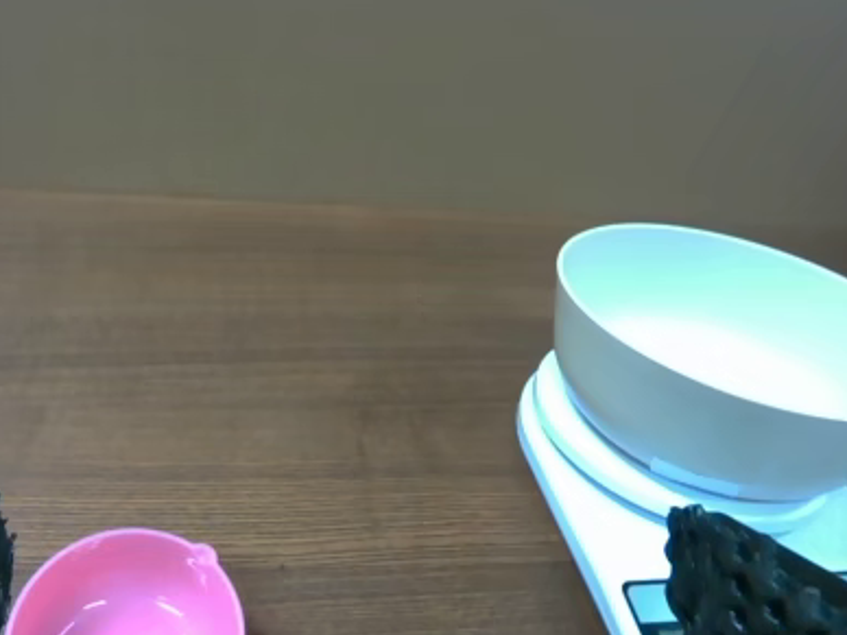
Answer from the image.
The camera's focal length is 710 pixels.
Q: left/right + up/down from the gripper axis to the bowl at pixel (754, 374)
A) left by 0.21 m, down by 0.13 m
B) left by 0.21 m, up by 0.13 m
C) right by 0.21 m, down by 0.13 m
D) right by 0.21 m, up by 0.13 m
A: C
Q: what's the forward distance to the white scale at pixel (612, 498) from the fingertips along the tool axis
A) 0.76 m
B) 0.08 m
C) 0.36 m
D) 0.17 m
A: D
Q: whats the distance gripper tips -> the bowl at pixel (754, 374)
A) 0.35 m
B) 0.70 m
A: A
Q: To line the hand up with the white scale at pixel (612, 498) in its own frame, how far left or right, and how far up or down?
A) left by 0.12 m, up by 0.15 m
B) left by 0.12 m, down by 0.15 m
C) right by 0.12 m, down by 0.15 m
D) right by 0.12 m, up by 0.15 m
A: C
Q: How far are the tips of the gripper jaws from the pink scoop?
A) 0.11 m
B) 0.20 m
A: B
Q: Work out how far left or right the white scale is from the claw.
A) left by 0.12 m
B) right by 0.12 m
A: B
